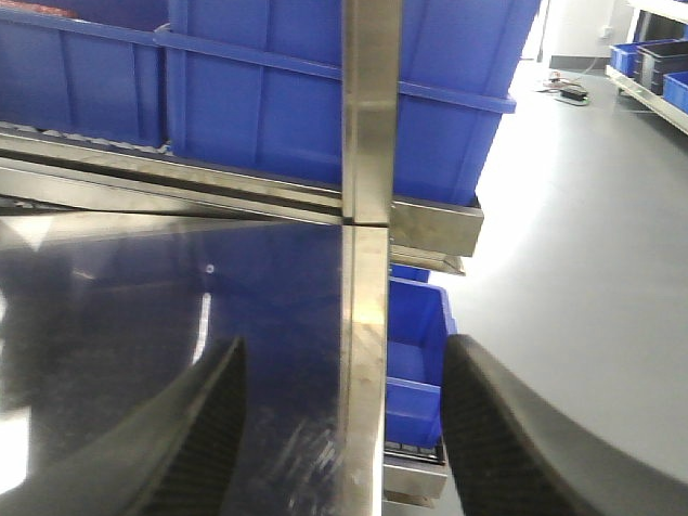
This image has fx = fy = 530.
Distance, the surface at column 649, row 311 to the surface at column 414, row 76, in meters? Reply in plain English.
The real-world distance between the surface at column 649, row 311 and the surface at column 414, row 76 is approximately 1.593 meters.
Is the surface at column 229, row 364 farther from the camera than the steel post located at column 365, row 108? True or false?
False
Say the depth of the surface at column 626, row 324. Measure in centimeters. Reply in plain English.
Looking through the camera, the surface at column 626, row 324 is about 181.0 centimeters away.
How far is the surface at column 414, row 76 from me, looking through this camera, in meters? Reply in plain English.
In this image, the depth of the surface at column 414, row 76 is roughly 0.690 meters.
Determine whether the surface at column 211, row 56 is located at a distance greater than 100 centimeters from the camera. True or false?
False
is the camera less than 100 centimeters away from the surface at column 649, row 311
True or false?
False
